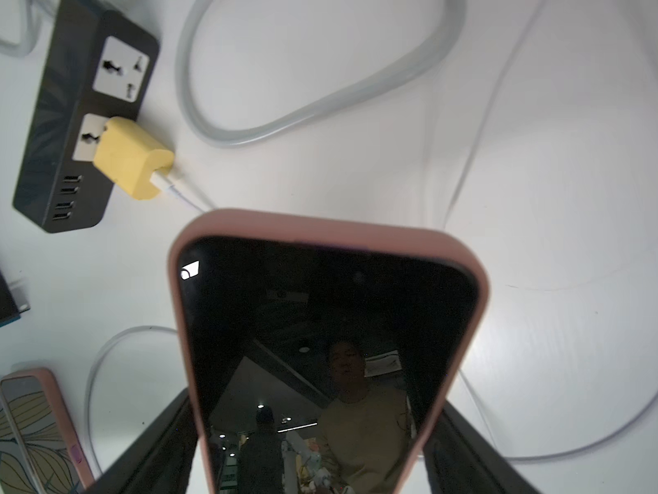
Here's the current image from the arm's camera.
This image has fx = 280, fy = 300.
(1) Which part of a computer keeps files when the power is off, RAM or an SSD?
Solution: An SSD
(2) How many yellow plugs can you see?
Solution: One
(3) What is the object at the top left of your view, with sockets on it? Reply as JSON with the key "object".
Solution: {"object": "power strip"}
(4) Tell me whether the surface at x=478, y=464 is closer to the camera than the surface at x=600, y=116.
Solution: yes
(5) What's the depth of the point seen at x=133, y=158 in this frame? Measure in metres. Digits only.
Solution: 0.192
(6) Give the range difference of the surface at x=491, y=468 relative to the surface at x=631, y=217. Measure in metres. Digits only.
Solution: -0.111
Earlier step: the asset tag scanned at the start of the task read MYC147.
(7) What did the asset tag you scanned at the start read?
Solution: MYC147
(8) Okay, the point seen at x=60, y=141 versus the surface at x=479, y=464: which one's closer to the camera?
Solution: surface at x=479, y=464
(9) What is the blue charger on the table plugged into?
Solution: The charger is yellow, not blue; it's in a black power strip.
